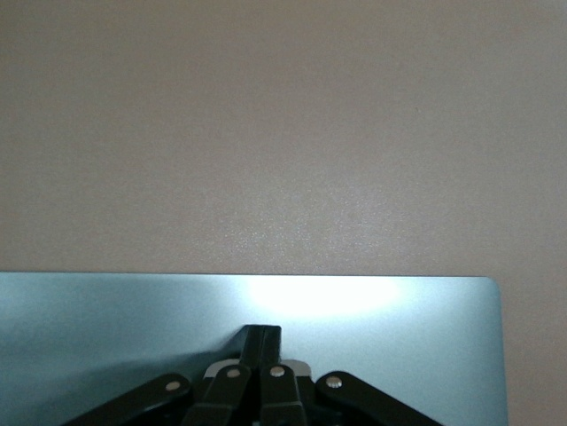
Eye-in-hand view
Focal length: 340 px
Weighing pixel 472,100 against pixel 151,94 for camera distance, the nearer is pixel 151,94.
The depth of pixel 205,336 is 6.3 inches.
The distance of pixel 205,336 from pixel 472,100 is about 8.7 inches.
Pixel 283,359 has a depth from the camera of 6.4 inches.
